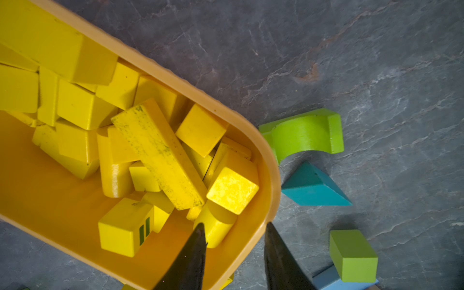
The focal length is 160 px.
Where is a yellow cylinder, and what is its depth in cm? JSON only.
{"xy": [216, 228], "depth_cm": 13.2}
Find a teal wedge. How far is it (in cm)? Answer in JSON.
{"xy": [314, 188], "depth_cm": 13.0}
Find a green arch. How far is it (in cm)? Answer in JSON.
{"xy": [306, 133], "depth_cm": 13.5}
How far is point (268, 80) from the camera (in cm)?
13.9
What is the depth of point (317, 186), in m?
0.126
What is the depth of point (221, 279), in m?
0.123
